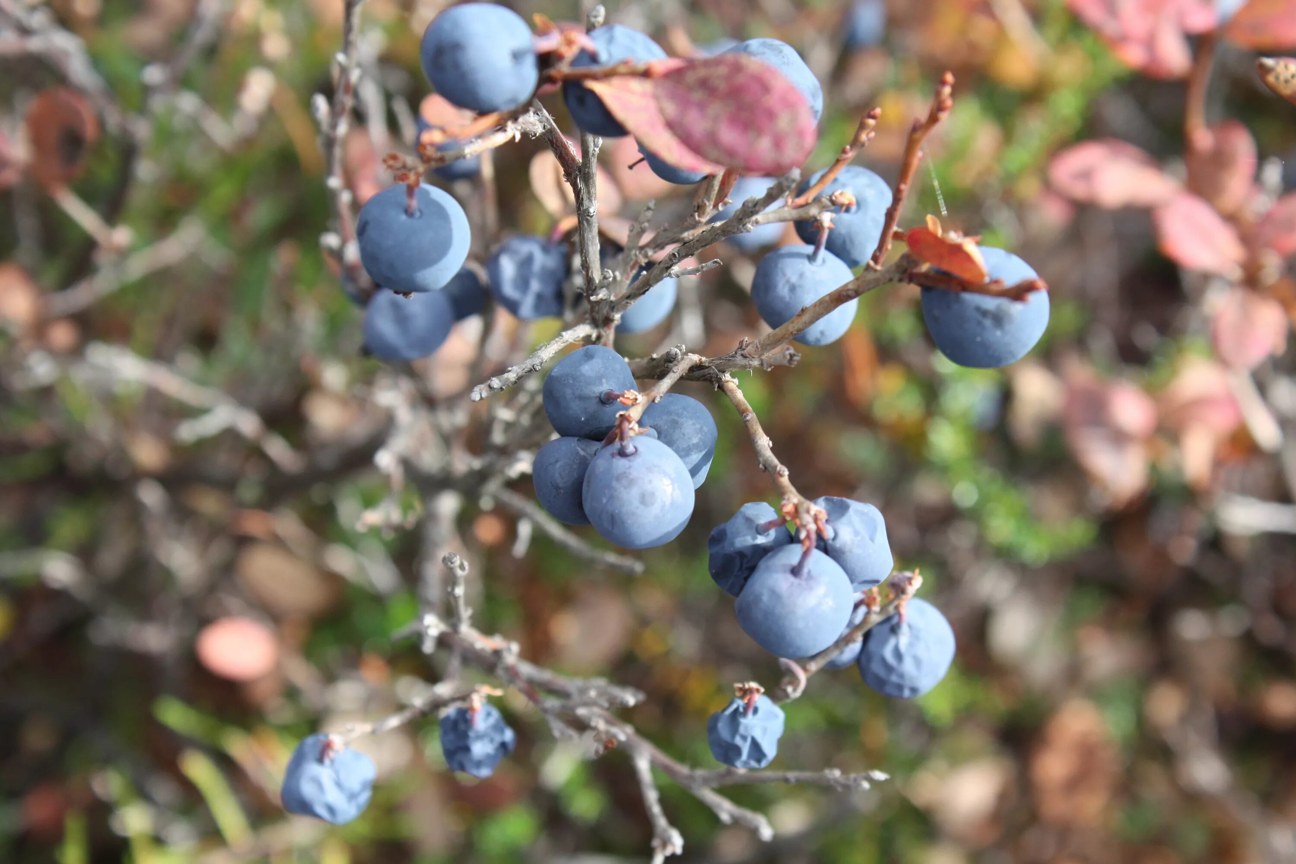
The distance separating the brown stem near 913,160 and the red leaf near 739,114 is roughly 1 centimeter.
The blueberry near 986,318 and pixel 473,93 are 4 centimeters apart.
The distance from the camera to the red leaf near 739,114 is 8 centimeters.
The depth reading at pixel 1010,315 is 9 centimeters.
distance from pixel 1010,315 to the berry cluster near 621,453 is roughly 3 centimeters
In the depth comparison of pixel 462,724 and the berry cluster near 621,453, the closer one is the berry cluster near 621,453.
